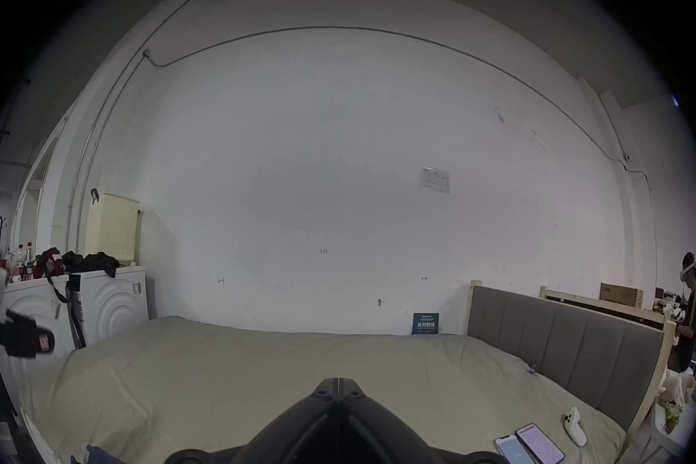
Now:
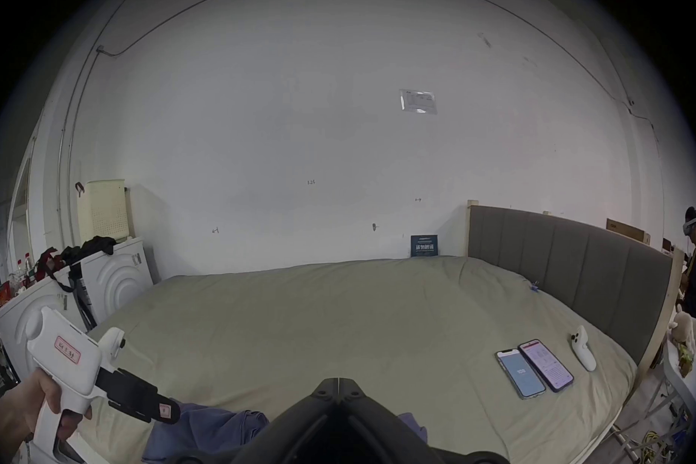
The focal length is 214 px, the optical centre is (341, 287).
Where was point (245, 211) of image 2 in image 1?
[254, 267]
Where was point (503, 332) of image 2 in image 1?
[500, 417]
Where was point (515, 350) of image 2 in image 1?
[512, 436]
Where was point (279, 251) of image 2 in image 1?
[282, 314]
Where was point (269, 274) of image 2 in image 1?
[271, 337]
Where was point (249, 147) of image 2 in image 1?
[268, 204]
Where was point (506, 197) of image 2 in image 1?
[507, 275]
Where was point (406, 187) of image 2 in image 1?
[414, 266]
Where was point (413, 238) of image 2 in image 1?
[415, 316]
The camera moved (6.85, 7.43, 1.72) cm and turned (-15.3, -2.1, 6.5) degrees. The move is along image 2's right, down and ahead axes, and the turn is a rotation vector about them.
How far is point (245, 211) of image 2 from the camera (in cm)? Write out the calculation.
Match in image 1: (254, 267)
Lens distortion: too large to triangulate
Depth: about 112.2 cm
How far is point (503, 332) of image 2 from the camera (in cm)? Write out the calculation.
Match in image 1: (500, 417)
Lens distortion: too large to triangulate
Depth: about 44.9 cm
